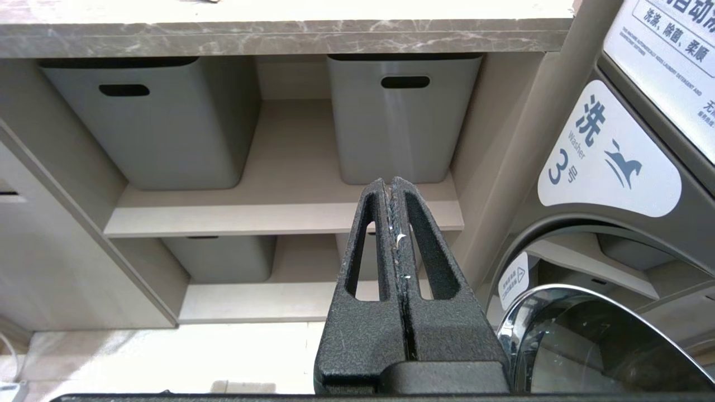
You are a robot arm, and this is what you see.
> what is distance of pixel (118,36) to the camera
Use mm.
375 mm
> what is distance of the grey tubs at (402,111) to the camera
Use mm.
633 mm
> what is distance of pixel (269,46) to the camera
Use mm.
388 mm
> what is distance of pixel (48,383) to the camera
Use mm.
941 mm
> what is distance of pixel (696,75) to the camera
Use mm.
229 mm
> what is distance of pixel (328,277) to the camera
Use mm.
1093 mm
